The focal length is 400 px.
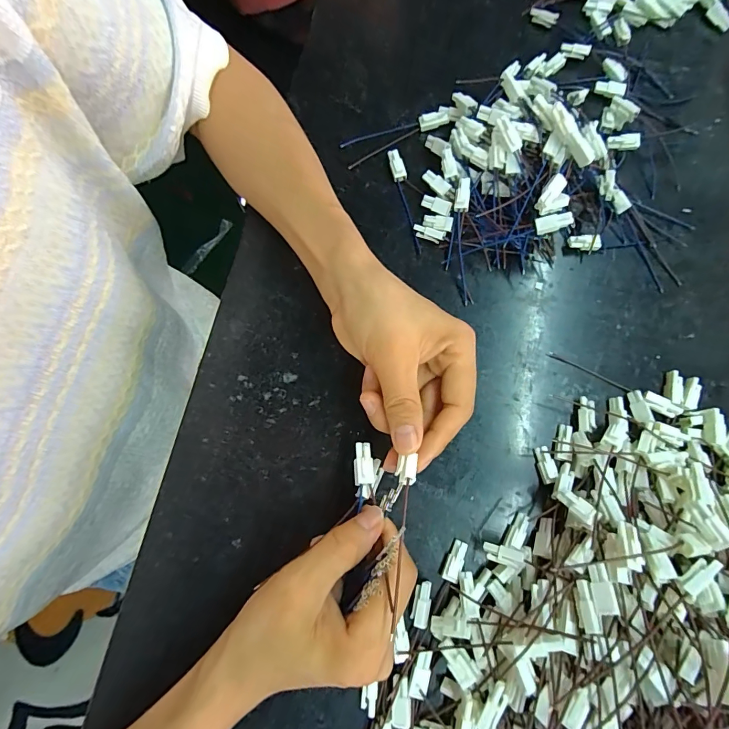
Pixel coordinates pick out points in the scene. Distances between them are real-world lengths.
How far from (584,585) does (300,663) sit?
0.152 m

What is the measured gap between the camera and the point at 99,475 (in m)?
0.275

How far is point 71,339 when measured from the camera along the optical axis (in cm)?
23.8

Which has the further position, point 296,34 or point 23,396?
point 296,34

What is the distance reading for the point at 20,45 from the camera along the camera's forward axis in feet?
0.643

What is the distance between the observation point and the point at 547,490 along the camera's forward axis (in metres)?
0.263

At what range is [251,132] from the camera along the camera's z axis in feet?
0.928

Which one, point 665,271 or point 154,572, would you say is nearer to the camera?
point 154,572

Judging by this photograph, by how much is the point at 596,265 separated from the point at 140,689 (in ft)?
1.392

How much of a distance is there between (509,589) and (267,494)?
16.7 centimetres

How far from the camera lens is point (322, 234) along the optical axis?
0.827 ft

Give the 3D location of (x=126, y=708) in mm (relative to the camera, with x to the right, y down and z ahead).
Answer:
(-137, 201, 240)

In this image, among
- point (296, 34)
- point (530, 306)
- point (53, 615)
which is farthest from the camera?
point (296, 34)

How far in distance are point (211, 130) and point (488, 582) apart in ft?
1.219

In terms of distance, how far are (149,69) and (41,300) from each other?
15.5 centimetres

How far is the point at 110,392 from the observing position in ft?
0.884

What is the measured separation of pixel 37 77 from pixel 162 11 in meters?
0.097

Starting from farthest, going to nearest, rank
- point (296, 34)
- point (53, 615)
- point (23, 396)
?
point (296, 34) > point (53, 615) > point (23, 396)

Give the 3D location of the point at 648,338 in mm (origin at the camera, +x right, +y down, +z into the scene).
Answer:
(219, -20, 294)

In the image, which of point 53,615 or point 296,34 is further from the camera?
point 296,34

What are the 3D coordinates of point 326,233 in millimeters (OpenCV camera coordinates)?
(-22, -80, 251)

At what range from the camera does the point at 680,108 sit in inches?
13.80

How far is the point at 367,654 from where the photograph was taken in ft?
0.584
